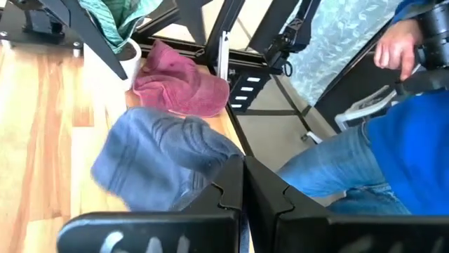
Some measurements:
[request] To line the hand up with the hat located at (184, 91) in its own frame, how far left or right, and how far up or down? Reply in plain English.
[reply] Aligning the claw with the hat located at (184, 91) in the gripper's own frame takes 9.7 cm to the left and 3.3 cm down.
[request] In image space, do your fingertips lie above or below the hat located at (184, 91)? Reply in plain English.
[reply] In the image, the fingertips are below the hat located at (184, 91).
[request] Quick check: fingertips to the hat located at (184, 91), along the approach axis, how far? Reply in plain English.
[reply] Projected onto the approach axis, the distance from the fingertips to the hat located at (184, 91) comes to 36.8 cm.
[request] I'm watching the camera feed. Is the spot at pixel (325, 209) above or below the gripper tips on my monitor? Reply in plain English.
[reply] In the frame, the spot at pixel (325, 209) is below the gripper tips.
